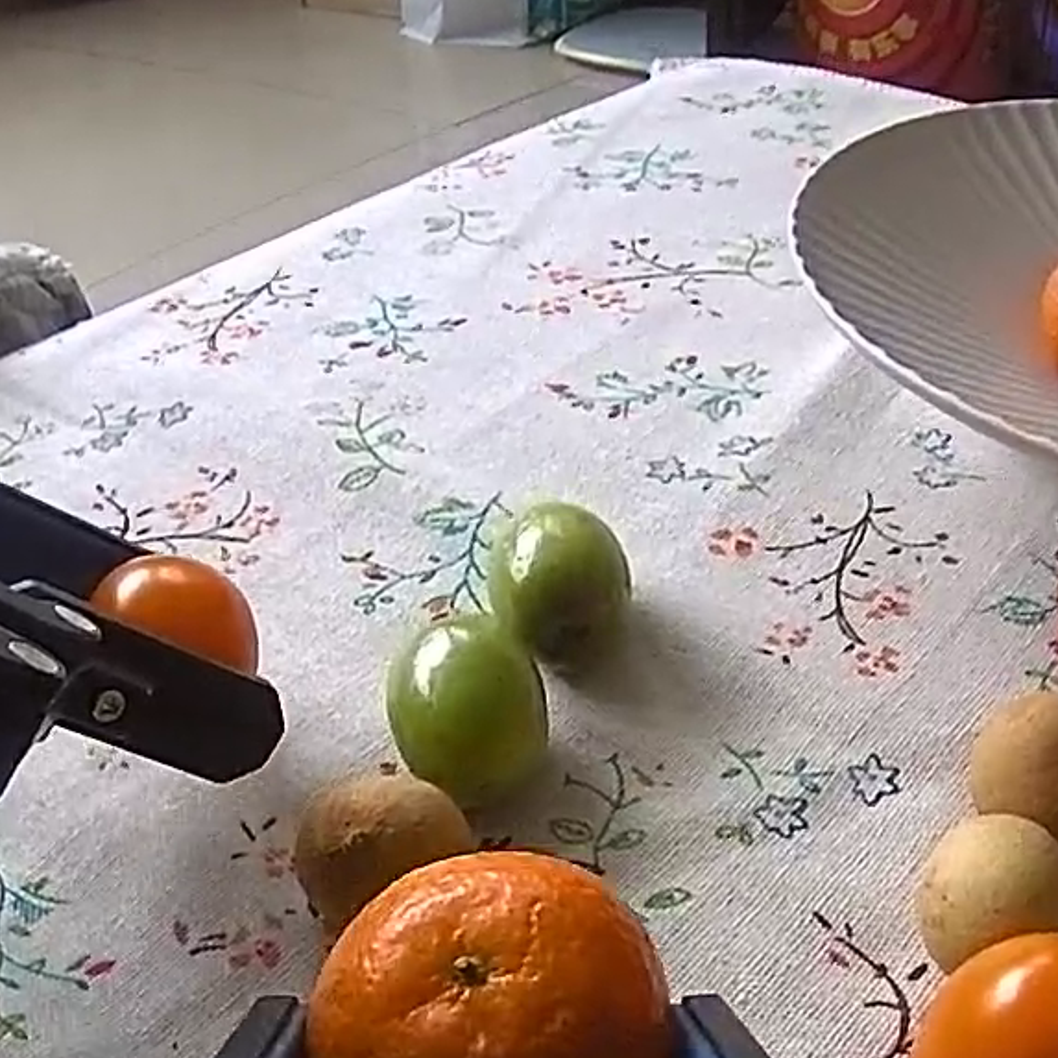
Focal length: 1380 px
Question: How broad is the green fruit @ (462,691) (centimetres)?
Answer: 2.6 centimetres

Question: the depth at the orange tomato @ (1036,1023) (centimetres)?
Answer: 15.8 centimetres

